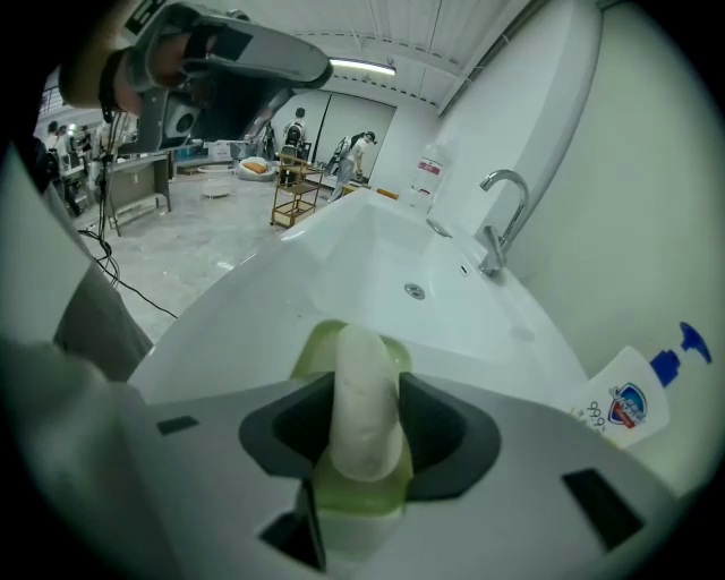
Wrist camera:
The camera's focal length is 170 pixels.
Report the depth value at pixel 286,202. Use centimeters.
253.0 cm
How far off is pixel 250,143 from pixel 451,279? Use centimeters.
540.5 cm
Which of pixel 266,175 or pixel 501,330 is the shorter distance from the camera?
pixel 501,330
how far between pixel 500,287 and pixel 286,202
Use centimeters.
306.7 cm
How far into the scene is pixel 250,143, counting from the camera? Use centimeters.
304.7 cm
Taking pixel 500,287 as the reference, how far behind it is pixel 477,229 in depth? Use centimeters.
23.2 cm
